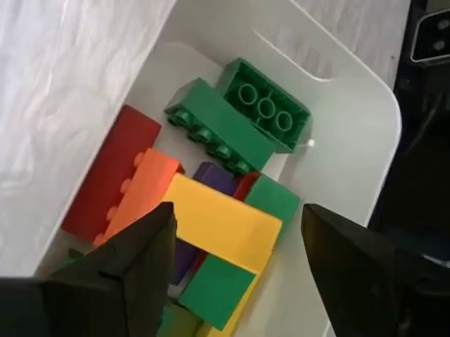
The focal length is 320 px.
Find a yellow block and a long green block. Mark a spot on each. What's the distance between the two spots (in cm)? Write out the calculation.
Yellow block: pixel (223, 226), depth ≈ 16.4 cm
Long green block: pixel (219, 283), depth ≈ 17.6 cm
Offset in the image plane ≈ 3.5 cm
Depth offset = 17.6 - 16.4 = 1.2 cm
Straight-line distance = √(offset in the image plane² + depth offset²) = √(3.5² + 1.2²) = 3.7 cm
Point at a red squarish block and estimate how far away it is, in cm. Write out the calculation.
Position in the image: (132, 135)
Opposite edges: (77, 236), (143, 115)
Size in the image = √((143 - 77)² + (236 - 115)²) = 138 px
Actual size ≈ 7.6 cm
Distance from the camera = focal length · actual size / size in the image = 320 · 7.6 / 138 = 17.6 cm
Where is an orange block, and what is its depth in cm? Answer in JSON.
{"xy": [143, 189], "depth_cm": 16.9}
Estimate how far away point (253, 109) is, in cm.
20.7
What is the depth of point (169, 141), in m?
0.206
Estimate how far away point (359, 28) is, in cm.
27.0
